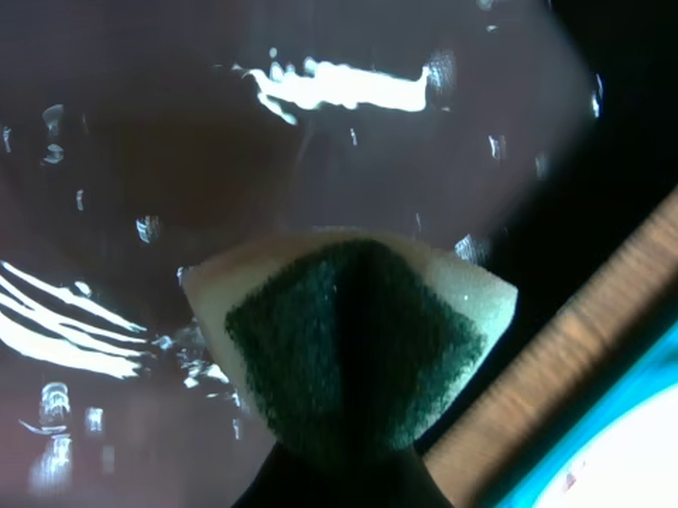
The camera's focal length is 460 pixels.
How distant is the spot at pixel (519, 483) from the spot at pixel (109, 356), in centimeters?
about 21.3 centimeters
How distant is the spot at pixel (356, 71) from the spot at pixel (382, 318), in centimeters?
about 8.7 centimeters
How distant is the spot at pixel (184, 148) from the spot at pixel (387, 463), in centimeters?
about 9.9 centimeters
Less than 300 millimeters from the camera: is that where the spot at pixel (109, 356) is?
yep
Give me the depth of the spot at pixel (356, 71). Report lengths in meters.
about 0.130 meters
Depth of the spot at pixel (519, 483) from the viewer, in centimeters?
about 24.1 centimeters
